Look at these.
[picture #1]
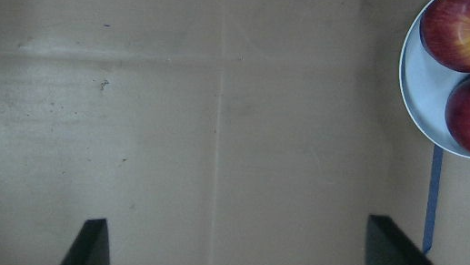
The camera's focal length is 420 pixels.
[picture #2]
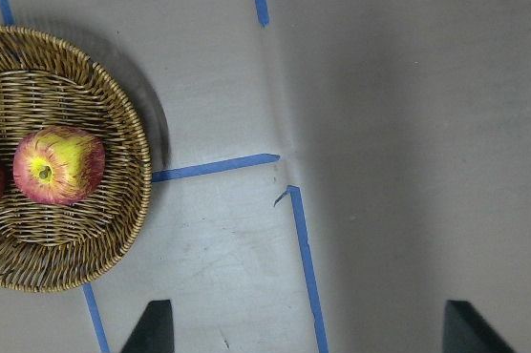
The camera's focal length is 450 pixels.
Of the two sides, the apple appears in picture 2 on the left.
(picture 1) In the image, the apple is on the right.
